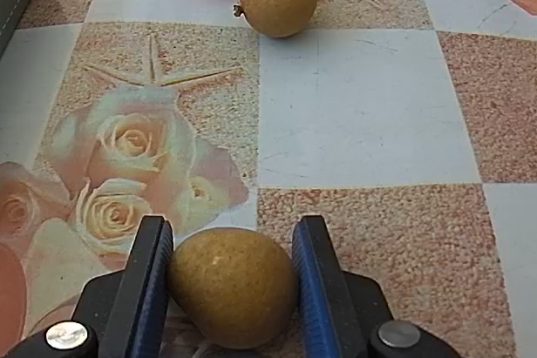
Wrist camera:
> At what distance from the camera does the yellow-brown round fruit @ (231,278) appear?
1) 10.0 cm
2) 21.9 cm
1)
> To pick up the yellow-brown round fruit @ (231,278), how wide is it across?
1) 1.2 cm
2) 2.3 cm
2)
